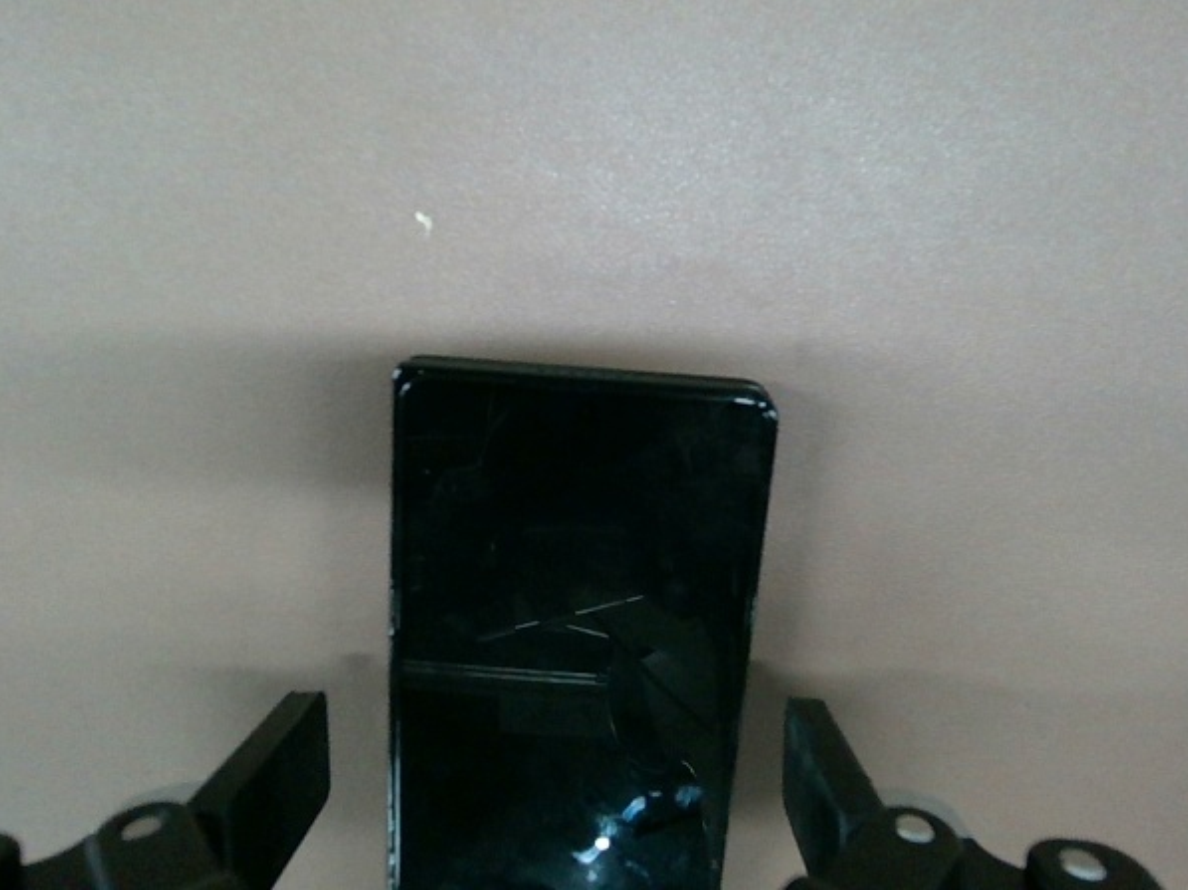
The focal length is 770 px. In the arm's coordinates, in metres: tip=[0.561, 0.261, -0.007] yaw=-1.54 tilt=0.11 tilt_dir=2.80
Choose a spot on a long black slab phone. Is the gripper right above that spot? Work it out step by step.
Long black slab phone: at (582, 532)
Going straight down, the gripper lands at: (558, 712)
Gap right in the image ≈ 0.006 m
Gap up in the image ≈ 0.046 m
Image right, in the arm's axes = (cos(yaw), sin(yaw)) = (cos(-1.54), sin(-1.54)) = (0.031, -1.000)
Image up, in the arm's axes = (-sin(yaw), cos(yaw)) = (1.000, 0.031)
Move = gap right * image right + gap up * image up = 0.006 * (0.031, -1.000) + 0.046 * (1.000, 0.031) = (0.046, -0.005) m
New position = tip + move = (0.561, 0.261) + (0.046, -0.005) = (0.607, 0.256) m
Distance to move = sqrt(0.046^2 + (-0.005)^2) = 0.046 m
Lined up (within 0.02 m)? 0.046 >= 0.02, so no
